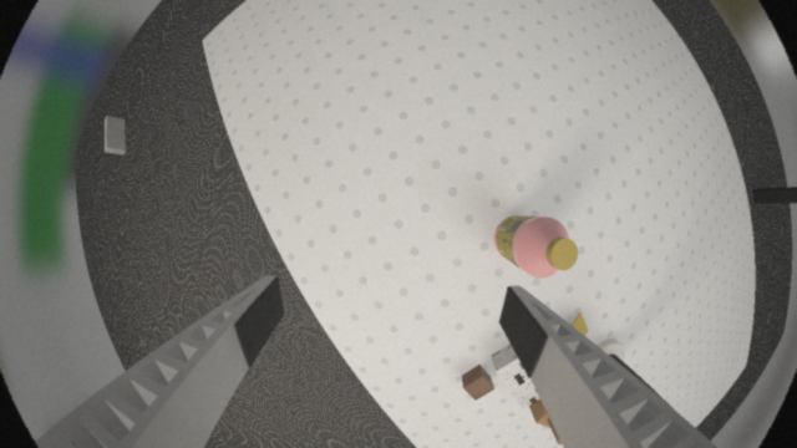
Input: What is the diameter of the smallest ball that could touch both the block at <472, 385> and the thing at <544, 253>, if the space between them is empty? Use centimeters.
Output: 18.4
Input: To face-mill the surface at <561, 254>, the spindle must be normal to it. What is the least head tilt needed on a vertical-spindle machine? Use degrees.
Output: 0
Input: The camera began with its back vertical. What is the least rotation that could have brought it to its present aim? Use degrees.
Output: 82
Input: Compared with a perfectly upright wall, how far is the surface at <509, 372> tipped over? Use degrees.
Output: 89
